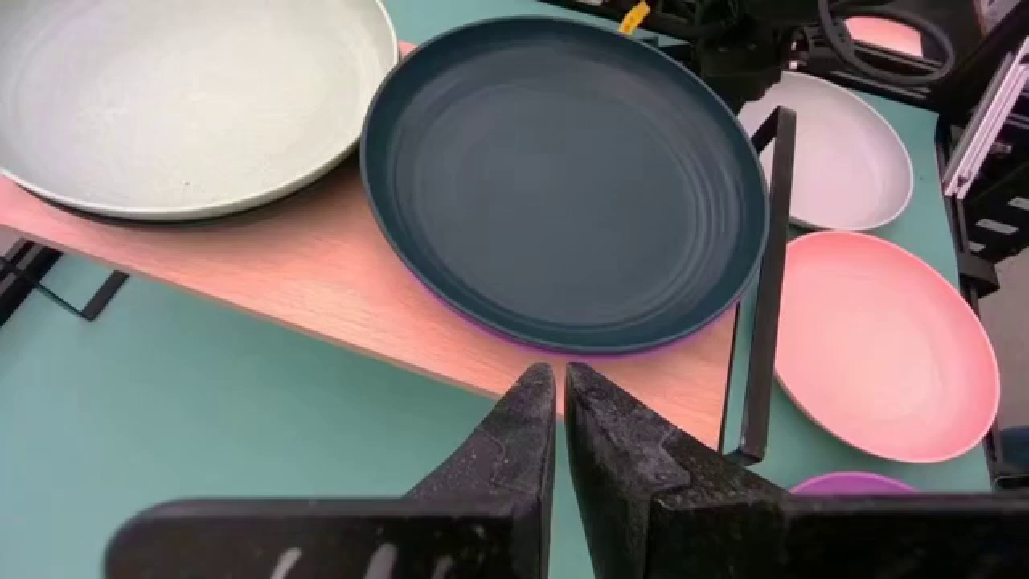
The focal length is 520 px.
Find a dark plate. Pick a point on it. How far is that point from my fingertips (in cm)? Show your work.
Where the fingertips would meet: at (567, 385), depth ≈ 11.0 cm
Dark plate: at (563, 168), depth ≈ 28.2 cm
Ahead = object depth - fingertip depth = 28.2 - 11.0 = 17.2 cm
Right of the fingertips ≈ 1.4 cm
Down from the fingertips ≈ -8.7 cm
Straight-line distance = √(ahead² + right² + down²) = √(17.2² + 1.4² + (-8.7)²) = 19.3 cm
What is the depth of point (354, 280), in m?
0.250
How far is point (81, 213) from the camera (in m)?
0.230
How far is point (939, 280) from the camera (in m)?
0.445
